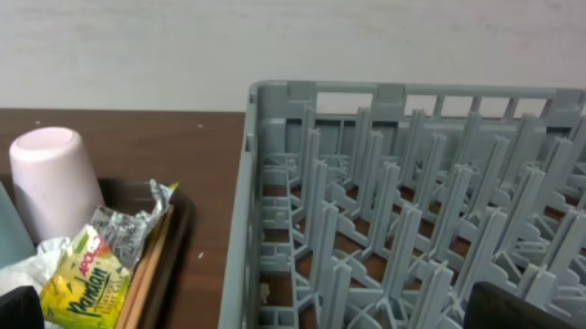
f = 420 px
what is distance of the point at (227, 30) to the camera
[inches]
21.8 in
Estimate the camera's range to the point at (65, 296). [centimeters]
27.2 cm
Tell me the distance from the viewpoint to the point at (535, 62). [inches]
23.9 in
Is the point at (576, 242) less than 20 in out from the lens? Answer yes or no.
yes
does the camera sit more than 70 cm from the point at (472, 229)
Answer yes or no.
no
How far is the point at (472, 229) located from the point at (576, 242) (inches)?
3.9 in
